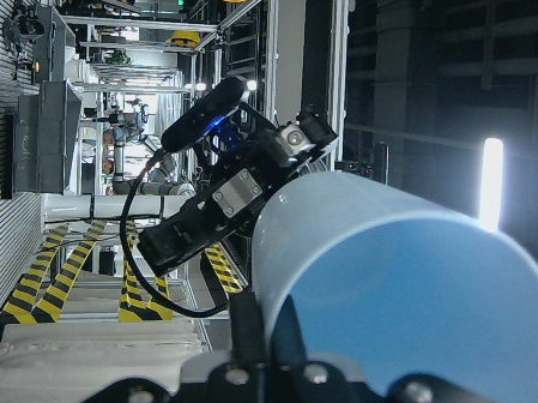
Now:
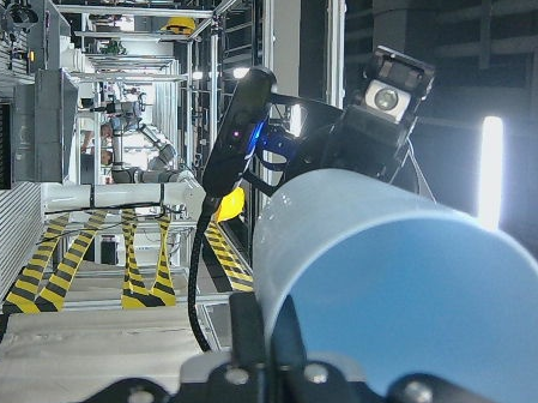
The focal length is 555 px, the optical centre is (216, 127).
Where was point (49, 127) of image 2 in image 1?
[52, 138]
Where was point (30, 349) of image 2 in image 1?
[25, 359]
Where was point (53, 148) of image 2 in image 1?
[55, 158]
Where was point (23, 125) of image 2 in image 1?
[26, 135]
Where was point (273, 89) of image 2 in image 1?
moved
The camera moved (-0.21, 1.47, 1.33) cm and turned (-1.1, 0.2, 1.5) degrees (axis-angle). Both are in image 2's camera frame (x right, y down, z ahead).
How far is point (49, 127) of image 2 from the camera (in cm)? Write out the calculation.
Same point in image 1: (52, 138)
Lens distortion: small
Corrected for the turn = (52, 138) rotated by (1.1, -0.2, -1.5) degrees = (50, 132)
Disparity in y = 132 - 127 = 5 px, too small to triangulate
Depth by eye ≈ 192.6 cm
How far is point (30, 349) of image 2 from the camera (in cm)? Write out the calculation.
Same point in image 1: (25, 359)
Lens distortion: small
Corrected for the turn = (25, 359) rotated by (1.1, -0.2, -1.5) degrees = (30, 352)
Disparity in y = 352 - 349 = 3 px, too small to triangulate
Depth by eye ≈ 254.3 cm
